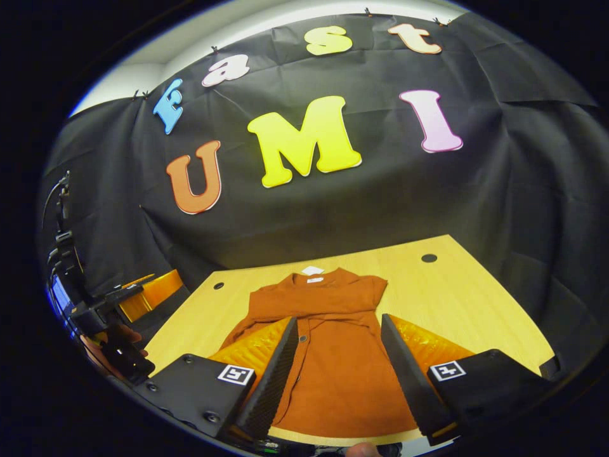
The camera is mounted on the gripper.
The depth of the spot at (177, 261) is 83cm.
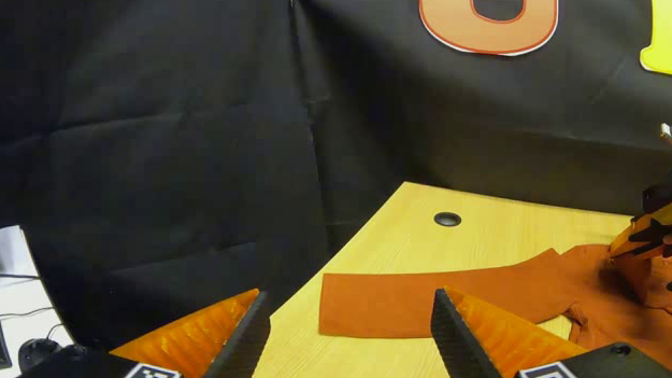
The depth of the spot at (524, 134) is 60cm.
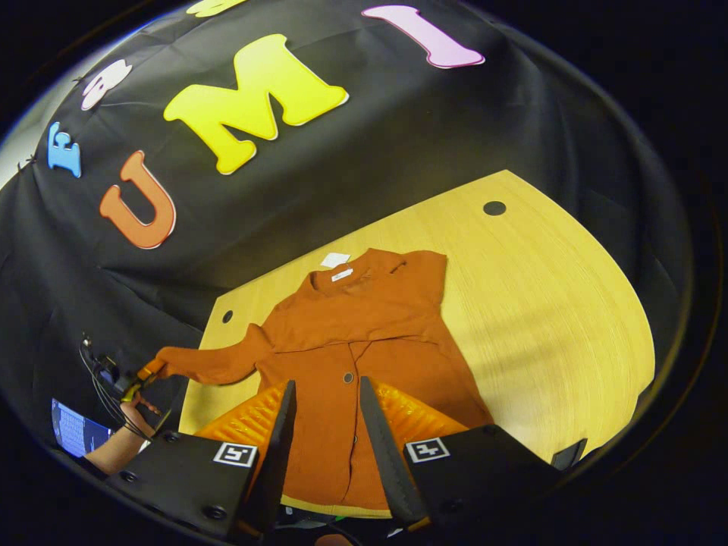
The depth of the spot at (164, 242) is 54cm.
